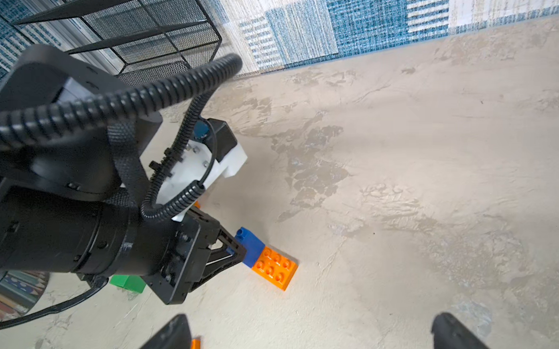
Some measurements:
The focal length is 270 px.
Which of point (x=330, y=192) and point (x=175, y=101) is the camera farther from? Tell me briefly.

Point (x=330, y=192) is farther.

Which of point (x=202, y=246) and point (x=535, y=65) is the camera farther from? Tell me briefly.

Point (x=535, y=65) is farther.

Which of point (x=318, y=199) and point (x=293, y=294) is the camera farther from? Tell me briefly.

Point (x=318, y=199) is farther.

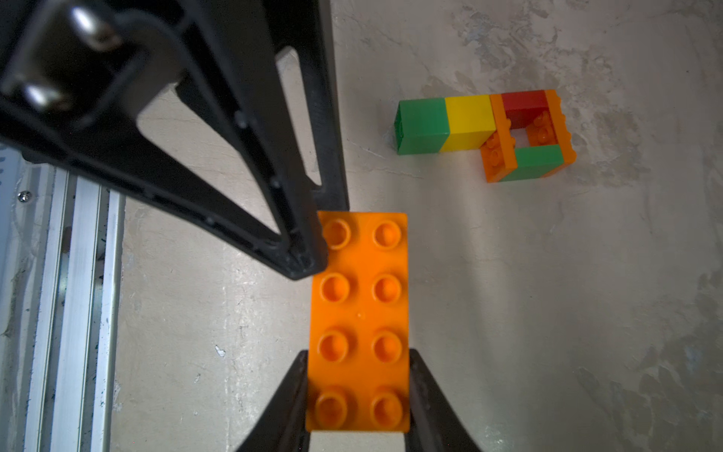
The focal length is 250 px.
Which of point (x=639, y=329) and point (x=599, y=58) is the camera farther from? Tell me briefly.

Point (x=599, y=58) is farther.

Which of point (x=362, y=263) and point (x=551, y=156) is the camera farther from? Tell me briefly.

Point (x=551, y=156) is farther.

Which of point (x=159, y=154) and point (x=529, y=414) is the camera farther from? Tell me briefly.

Point (x=529, y=414) is farther.

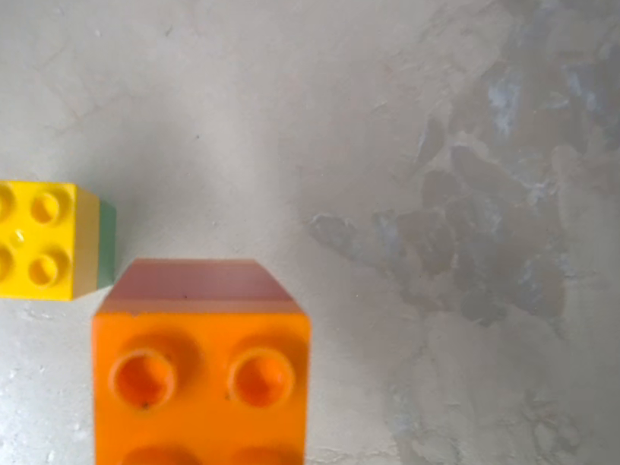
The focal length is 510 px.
Which of point (x=103, y=311) and point (x=128, y=106) is the camera farther from? Tell me briefly.

Point (x=128, y=106) is farther.

Which of point (x=278, y=312) and point (x=474, y=415) is the camera farther from? Tell me briefly.

Point (x=474, y=415) is farther.

